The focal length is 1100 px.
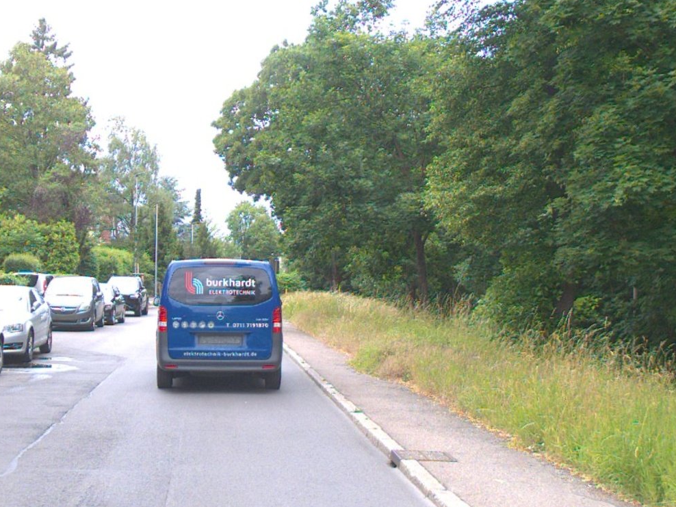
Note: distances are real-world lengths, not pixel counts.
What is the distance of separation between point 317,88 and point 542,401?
2525 centimetres

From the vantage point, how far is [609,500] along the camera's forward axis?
7.98 metres

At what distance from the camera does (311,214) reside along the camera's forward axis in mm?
35211

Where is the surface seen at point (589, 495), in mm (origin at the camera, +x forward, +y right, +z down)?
(8204, 1826, 1684)

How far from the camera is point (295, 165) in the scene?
3544 centimetres

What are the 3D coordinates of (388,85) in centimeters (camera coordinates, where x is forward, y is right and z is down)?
(3943, 174, -562)

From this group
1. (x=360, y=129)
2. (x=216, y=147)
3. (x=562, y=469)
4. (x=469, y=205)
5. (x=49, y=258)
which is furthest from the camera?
(x=216, y=147)

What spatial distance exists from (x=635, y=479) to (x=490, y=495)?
125 centimetres

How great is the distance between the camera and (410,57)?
35565 millimetres

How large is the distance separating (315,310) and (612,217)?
23484mm

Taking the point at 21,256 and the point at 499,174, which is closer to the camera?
the point at 499,174

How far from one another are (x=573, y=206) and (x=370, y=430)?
6.77 m

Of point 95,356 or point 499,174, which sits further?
point 95,356

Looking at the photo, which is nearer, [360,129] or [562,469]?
[562,469]

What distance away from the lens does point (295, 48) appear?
123 feet

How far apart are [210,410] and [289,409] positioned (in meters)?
1.01

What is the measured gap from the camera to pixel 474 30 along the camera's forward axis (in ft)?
68.9

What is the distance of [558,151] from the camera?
20516 millimetres

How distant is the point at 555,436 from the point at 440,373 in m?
5.49

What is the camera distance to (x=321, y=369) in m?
19.2

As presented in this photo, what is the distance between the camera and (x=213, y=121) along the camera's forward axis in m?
78.2

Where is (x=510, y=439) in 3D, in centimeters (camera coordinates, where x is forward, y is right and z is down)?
(1086, 167, 173)

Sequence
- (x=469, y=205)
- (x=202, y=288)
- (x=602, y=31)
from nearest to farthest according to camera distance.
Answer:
1. (x=202, y=288)
2. (x=602, y=31)
3. (x=469, y=205)
